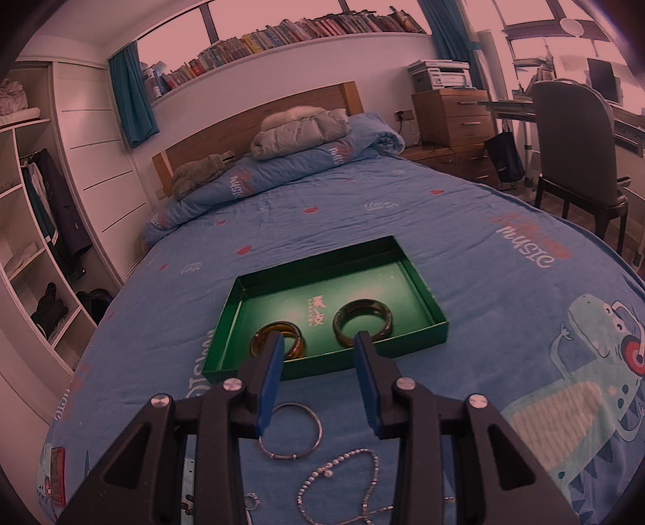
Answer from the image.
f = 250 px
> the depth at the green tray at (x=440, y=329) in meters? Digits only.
0.239
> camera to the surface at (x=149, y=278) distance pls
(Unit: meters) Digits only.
0.734
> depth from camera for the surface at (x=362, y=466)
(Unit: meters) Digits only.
0.171
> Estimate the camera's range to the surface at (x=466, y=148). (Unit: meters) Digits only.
1.365
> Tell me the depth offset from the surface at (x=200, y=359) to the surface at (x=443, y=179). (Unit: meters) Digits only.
0.394
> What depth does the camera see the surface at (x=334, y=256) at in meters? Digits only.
0.436
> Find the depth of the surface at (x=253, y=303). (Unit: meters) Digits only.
0.424
